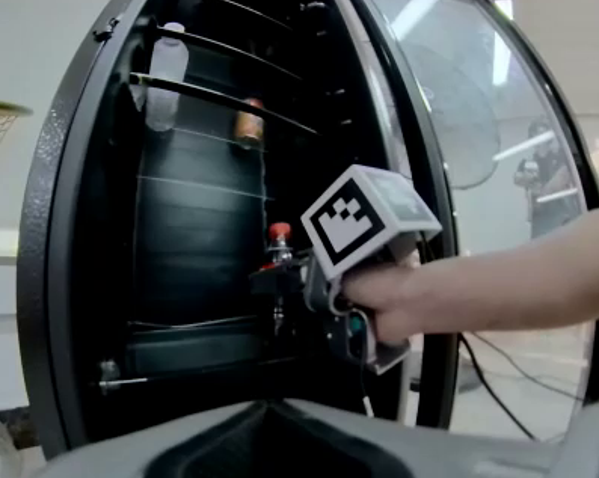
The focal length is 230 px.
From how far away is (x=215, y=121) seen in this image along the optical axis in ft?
1.709

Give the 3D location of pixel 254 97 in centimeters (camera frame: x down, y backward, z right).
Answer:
(-40.8, -61.3, -11.4)

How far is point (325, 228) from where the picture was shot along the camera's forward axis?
7.36 inches

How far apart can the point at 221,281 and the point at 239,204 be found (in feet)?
0.594

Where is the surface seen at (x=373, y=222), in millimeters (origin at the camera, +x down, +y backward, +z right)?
(-12, -160, 51)

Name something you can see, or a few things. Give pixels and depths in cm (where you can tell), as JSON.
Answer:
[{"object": "black fridge", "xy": [62, 223], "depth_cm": 8.5}, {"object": "glass fridge door", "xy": [494, 133]}]

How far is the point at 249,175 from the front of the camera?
1.786 feet

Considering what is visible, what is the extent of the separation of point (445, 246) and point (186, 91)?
309 millimetres

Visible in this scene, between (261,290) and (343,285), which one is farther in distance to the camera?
(261,290)

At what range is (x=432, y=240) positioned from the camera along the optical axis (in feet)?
0.788

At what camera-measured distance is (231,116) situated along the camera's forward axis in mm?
555

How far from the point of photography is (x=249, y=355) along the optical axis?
0.984 feet

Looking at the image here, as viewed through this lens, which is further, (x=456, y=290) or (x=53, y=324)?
(x=456, y=290)

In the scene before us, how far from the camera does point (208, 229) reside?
17.95 inches

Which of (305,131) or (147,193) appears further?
(147,193)

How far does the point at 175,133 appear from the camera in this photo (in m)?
0.453

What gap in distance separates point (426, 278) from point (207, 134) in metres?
0.531

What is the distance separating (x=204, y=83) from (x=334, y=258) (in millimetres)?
612
